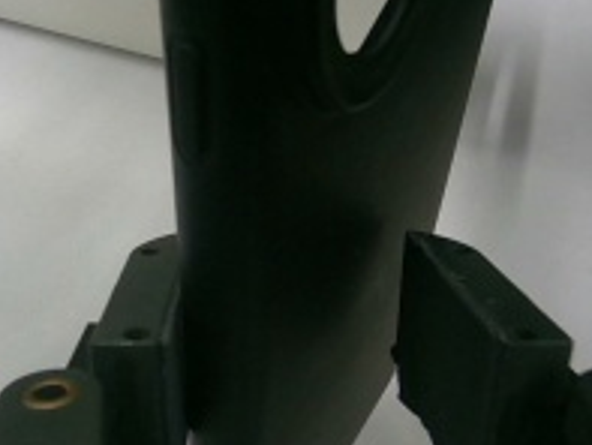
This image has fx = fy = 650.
The range from the camera to the black plate at [317, 208] is 73 mm.
Measured from the camera, the point at [274, 199] is 65 mm away.
From the lens, the point at [103, 76] is about 284 mm away.
In this image, the depth of the point at [64, 52] is roughly 295 mm.
Along the camera's viewing axis, the point at [40, 199] is 226 mm out.
